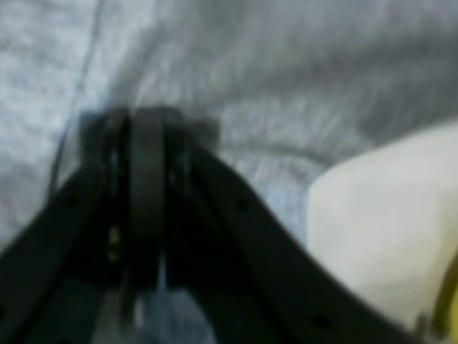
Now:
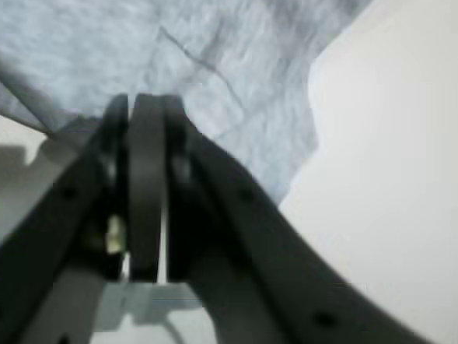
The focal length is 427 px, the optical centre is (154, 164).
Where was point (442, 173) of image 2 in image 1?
out of view
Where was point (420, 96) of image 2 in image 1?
out of view
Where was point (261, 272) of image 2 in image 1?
on the gripper
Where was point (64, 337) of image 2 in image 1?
on the gripper
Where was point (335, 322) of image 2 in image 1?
on the gripper
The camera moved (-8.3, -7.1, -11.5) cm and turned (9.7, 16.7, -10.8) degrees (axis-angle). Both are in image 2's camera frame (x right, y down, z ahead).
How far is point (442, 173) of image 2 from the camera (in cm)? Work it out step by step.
Same point in image 1: out of view, so can't triangulate
Estimated depth ~ 23.8 cm
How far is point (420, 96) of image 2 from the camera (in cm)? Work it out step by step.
Same point in image 1: out of view, so can't triangulate
Estimated depth ~ 22.4 cm
